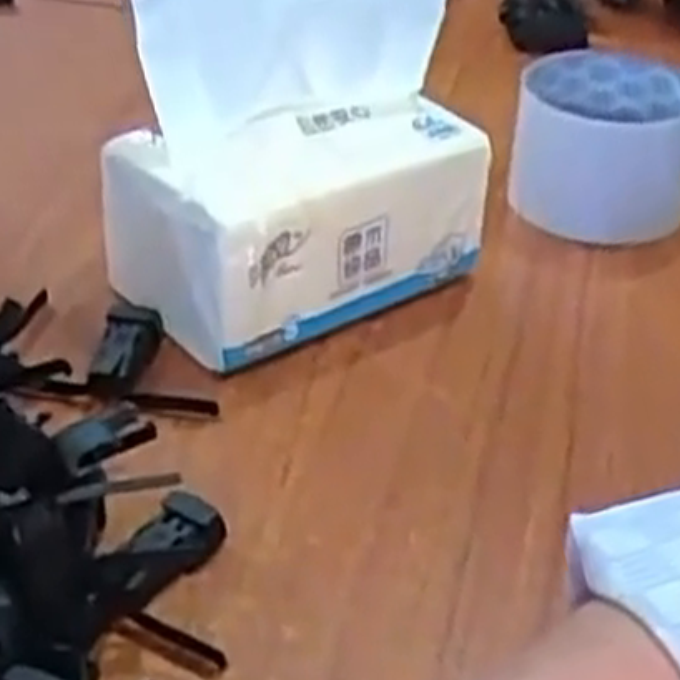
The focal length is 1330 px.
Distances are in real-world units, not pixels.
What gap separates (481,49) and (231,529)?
0.43 meters

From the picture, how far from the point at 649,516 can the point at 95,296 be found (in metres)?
0.30

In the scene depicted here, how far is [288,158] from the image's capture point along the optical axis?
49.2cm

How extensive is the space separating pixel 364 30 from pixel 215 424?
16.5 cm

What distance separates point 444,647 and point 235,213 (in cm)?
17.0

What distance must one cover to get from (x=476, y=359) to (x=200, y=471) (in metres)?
0.12

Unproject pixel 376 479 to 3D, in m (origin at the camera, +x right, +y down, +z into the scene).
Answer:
(0.013, 0.049, 0.466)

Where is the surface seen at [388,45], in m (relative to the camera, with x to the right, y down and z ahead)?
(0.019, -0.117, 0.525)

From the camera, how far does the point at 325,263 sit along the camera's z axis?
1.656 ft

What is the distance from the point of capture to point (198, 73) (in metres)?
0.50

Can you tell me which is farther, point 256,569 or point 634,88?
point 634,88

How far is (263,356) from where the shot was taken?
0.51 metres

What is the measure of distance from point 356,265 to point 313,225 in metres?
0.03

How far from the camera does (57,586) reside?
1.215ft

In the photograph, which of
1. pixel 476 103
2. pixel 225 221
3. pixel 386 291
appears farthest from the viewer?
pixel 476 103

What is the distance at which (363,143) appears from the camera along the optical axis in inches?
20.11

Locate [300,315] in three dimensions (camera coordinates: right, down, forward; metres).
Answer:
(-0.015, -0.010, 0.508)

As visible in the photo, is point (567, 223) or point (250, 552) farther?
point (567, 223)

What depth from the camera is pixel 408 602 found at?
0.42 meters

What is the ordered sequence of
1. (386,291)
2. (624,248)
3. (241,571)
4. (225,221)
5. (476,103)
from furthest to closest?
(476,103)
(624,248)
(386,291)
(225,221)
(241,571)

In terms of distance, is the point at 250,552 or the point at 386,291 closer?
the point at 250,552

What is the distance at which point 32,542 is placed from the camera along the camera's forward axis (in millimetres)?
368

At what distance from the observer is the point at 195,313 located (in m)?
0.50
